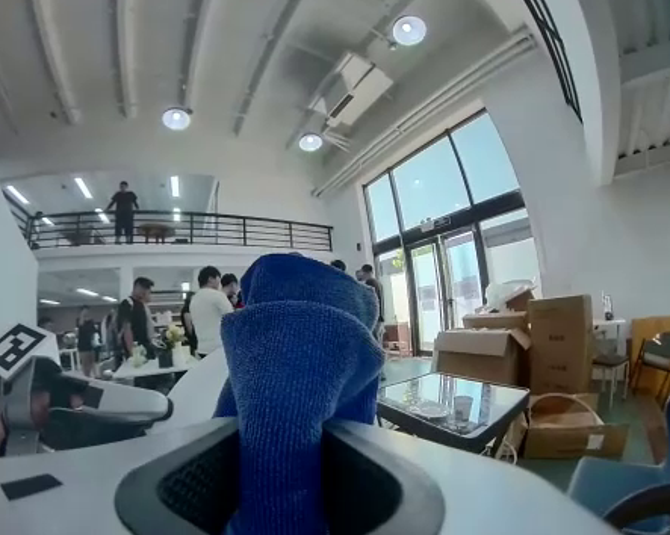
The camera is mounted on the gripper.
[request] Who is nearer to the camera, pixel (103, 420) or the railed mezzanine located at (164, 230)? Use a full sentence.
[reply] Of the two, pixel (103, 420) and the railed mezzanine located at (164, 230), the one nearest the camera is pixel (103, 420).
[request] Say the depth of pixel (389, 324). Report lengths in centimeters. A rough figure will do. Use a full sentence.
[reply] The distance between the lens and pixel (389, 324) is 522 centimeters.
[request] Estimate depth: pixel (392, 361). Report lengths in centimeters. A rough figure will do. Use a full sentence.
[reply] The camera is separated from pixel (392, 361) by 449 centimeters.
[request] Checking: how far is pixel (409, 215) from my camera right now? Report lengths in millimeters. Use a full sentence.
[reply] From the lens, pixel (409, 215) is about 5218 millimeters away.
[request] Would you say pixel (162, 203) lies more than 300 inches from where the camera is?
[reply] No.
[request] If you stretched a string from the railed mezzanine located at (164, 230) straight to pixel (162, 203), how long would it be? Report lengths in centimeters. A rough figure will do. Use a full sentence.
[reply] The railed mezzanine located at (164, 230) and pixel (162, 203) sit about 73 centimeters from each other.
